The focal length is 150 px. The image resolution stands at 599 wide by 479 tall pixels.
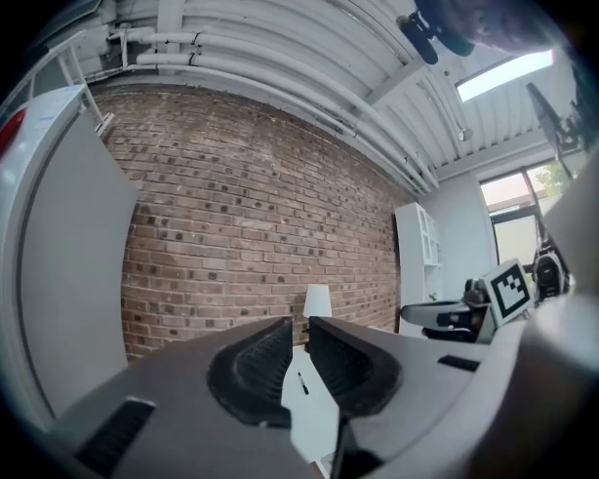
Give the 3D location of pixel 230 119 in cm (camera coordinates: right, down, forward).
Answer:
(-48.1, -85.2, 81.5)

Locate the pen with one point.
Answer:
(301, 381)

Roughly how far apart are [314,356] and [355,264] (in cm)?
111.9

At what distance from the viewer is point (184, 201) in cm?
62.7

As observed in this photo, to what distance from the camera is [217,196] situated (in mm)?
713

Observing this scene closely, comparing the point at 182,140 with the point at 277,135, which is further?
the point at 277,135

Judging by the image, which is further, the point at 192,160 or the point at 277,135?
the point at 277,135

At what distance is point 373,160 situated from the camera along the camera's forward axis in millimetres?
1617

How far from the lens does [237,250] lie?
2.373 ft

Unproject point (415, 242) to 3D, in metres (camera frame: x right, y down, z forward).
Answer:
(1.193, 0.025, 1.294)

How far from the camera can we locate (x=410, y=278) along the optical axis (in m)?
1.30

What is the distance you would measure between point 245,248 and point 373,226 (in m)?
1.16

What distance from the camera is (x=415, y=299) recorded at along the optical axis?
1232 mm

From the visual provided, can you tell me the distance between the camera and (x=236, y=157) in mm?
798

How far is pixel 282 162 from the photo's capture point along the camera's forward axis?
3.126 feet

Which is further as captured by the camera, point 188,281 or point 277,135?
point 277,135

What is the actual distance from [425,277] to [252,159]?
2.33 meters

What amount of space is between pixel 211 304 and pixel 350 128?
184.2cm
